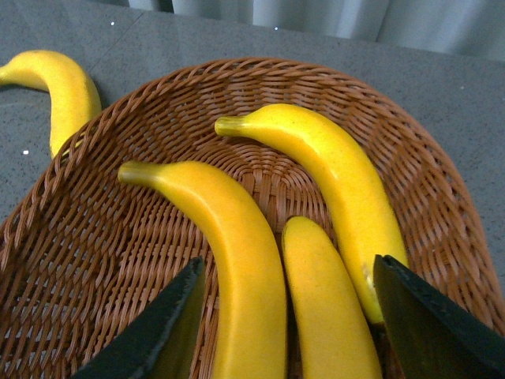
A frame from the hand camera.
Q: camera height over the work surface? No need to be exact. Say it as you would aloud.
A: Twenty-one centimetres
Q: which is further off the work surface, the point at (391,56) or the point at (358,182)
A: The point at (358,182)
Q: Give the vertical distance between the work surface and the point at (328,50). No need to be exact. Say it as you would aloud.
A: Zero centimetres
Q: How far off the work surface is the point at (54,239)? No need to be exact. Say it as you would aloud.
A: Four centimetres
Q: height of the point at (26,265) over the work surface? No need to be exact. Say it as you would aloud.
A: Five centimetres
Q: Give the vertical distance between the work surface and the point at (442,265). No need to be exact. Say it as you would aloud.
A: Five centimetres
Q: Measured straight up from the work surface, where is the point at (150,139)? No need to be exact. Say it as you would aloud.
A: Four centimetres
